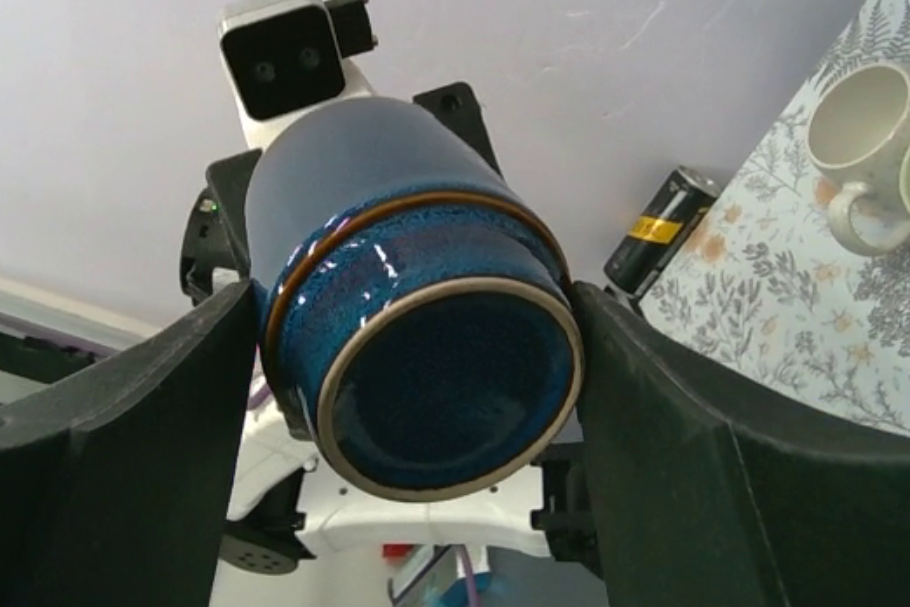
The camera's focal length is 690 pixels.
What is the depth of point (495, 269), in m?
0.110
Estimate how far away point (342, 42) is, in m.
0.267
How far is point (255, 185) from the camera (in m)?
0.161
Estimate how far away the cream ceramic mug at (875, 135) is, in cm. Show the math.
True size: about 11.7 cm
Edges: (841, 243), (899, 65)
Size in the image = sqrt((899 - 841)^2 + (243 - 65)^2) = 187 px
Distance = focal length * true size / size in the image = 690 * 11.7 / 187 = 43.2 cm
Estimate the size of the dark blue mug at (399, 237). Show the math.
True size: about 9.2 cm
Edges: (373, 98), (449, 497)
Size in the image = sqrt((449 - 373)^2 + (497 - 98)^2) = 406 px
